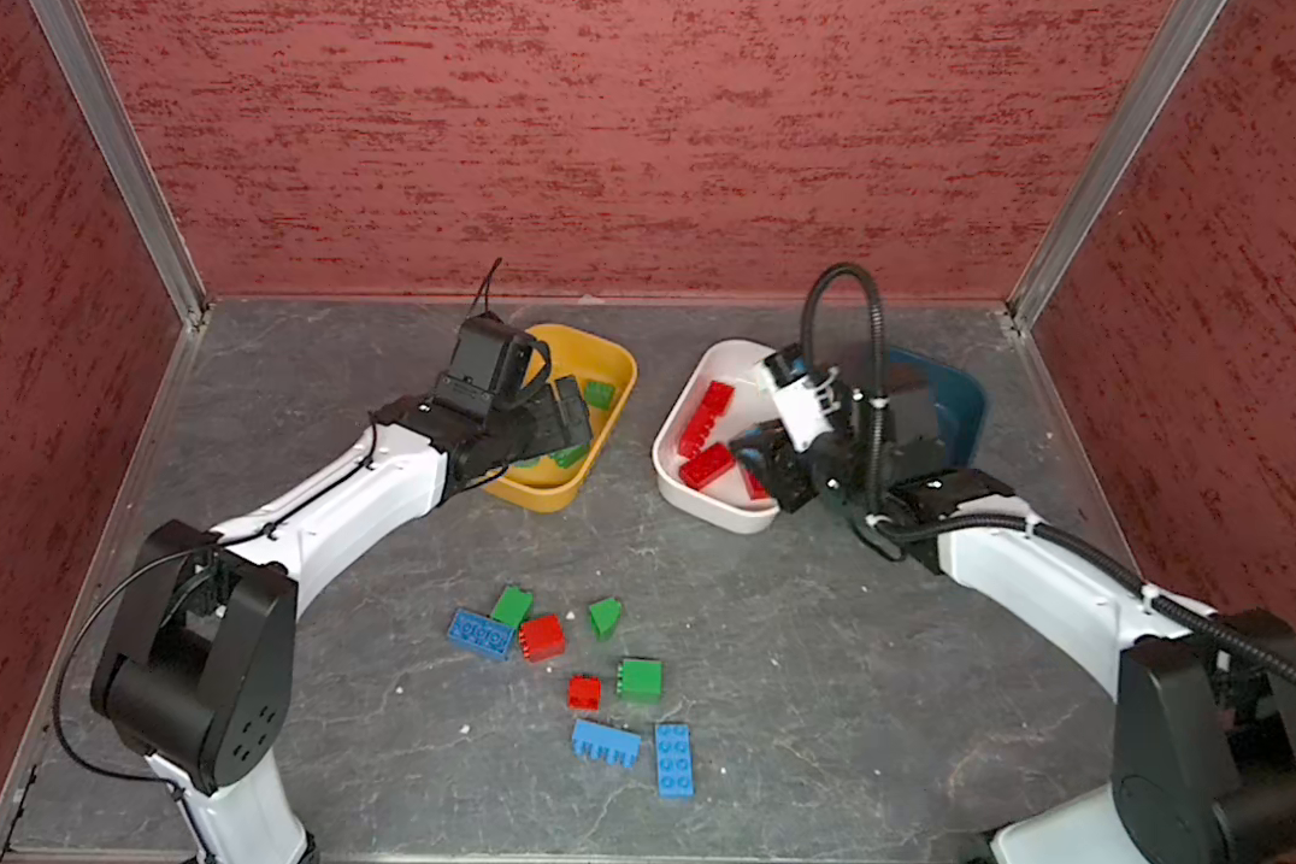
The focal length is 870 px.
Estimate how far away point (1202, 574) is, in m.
0.93
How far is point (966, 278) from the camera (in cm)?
125.0
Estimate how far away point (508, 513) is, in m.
1.02
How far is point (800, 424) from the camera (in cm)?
79.5
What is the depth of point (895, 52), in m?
0.97
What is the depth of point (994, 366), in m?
1.18
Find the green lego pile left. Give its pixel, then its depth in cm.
(511, 604), 92.2 cm
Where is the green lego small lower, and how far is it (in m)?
(605, 617), 0.916 m
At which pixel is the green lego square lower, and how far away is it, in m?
(638, 680), 0.877 m
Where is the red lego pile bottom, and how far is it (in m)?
(543, 639), 0.918 m
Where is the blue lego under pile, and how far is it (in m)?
(489, 640), 0.910 m
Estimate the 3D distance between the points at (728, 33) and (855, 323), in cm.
46.7
